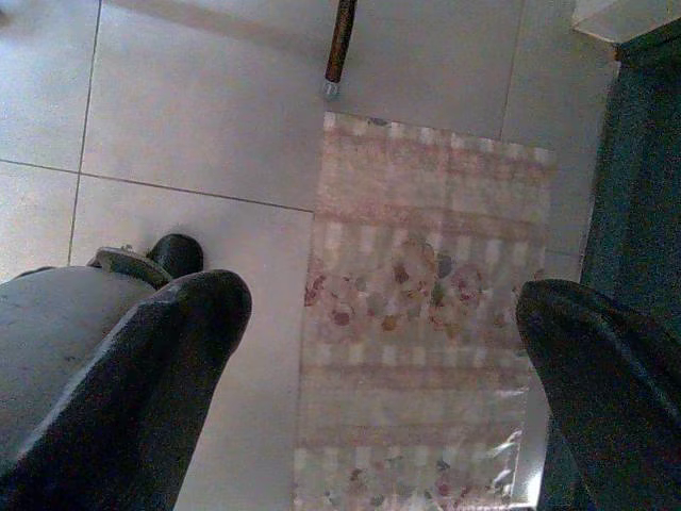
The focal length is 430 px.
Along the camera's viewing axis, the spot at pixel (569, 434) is 8.3 cm out.
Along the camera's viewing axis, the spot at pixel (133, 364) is 6.2 cm out.
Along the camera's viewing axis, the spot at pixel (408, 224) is 65.3 cm out.
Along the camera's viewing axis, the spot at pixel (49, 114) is 53.0 cm out.
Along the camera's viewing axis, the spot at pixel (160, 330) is 6.8 cm out.
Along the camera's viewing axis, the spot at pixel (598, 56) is 71.0 cm out.
